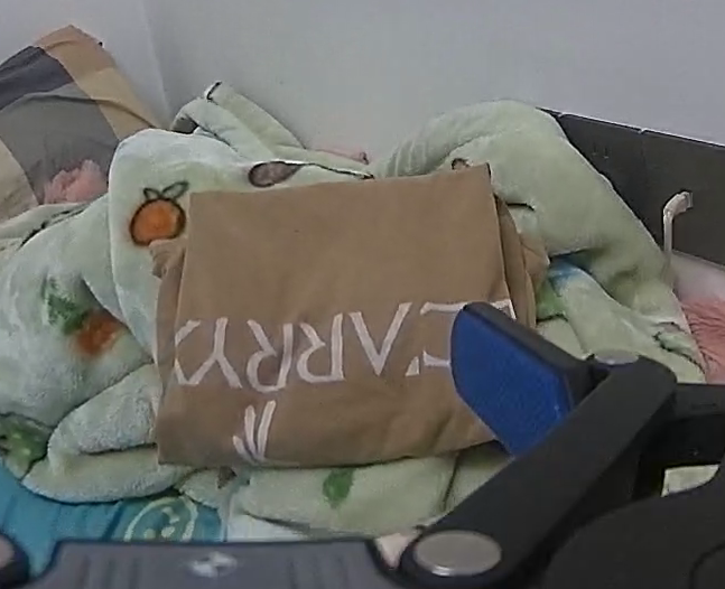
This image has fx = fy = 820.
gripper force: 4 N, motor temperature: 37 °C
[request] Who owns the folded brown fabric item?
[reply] The photo can't show who owns it.
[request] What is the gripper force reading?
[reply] 4 N
[request] between the spot at (665, 186) and the point at (87, 9) which is further from camera
[reply] point at (87, 9)
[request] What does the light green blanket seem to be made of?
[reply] Soft, fluffy fleece
[request] Need depth of the point at (610, 153) from the camera. (Unit: inches)
[reply] 25
[request] Tell me: the point at (400, 411) or the point at (414, 147), which is nearer the camera?
[reply] point at (400, 411)
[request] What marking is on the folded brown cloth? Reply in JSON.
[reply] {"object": "folded brown cloth", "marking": "white lettering"}
[request] what depth is the point at (5, 358) at
(Unit: inches)
[reply] 27
